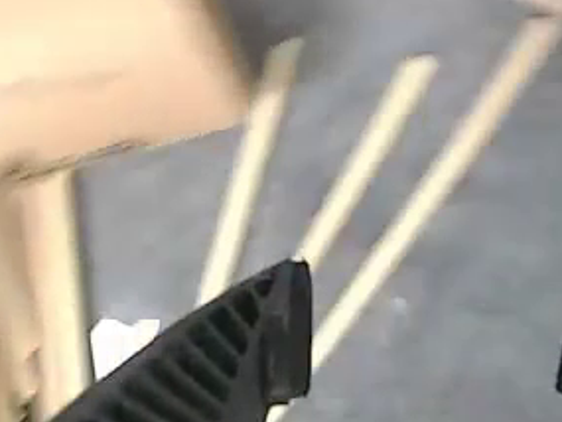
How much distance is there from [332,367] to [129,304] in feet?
0.200

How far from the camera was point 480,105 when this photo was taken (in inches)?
9.69

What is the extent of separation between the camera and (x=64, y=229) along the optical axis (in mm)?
261

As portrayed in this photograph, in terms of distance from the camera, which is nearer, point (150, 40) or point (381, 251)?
point (150, 40)

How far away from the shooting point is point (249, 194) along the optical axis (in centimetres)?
25.4

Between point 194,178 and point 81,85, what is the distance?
7.1cm

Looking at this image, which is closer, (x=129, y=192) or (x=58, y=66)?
(x=58, y=66)

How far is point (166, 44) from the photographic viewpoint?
0.186 metres

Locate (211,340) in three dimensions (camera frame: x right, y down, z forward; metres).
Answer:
(-0.009, 0.016, 0.116)

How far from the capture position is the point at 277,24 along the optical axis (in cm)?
25.3

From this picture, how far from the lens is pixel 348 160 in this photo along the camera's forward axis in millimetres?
254

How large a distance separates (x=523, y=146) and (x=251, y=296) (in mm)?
146

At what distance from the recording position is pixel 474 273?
0.252 metres

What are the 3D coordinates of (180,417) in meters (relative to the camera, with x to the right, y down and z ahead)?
(-0.011, 0.022, 0.101)

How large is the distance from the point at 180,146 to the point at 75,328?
0.194 ft

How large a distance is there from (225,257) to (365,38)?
7.4cm

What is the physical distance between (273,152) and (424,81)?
0.048 meters

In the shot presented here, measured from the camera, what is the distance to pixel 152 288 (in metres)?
0.263

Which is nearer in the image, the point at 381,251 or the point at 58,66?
the point at 58,66

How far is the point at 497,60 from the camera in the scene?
247 mm

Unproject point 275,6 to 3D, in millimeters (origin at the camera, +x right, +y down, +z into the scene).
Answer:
(-2, -58, 253)
